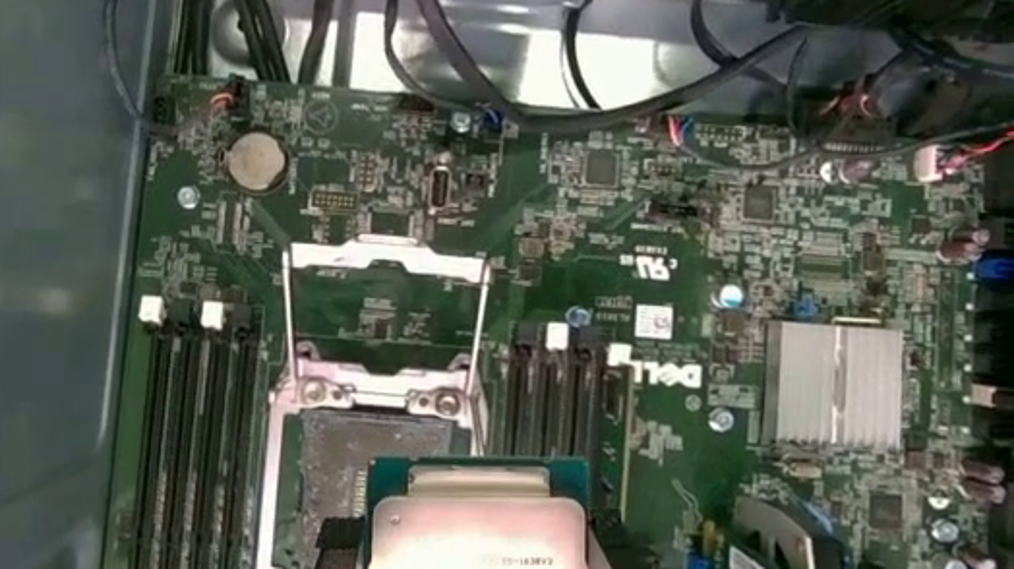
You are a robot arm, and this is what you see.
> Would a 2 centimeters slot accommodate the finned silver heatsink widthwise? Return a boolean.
False
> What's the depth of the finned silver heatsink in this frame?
Its depth is about 26.3 centimeters.
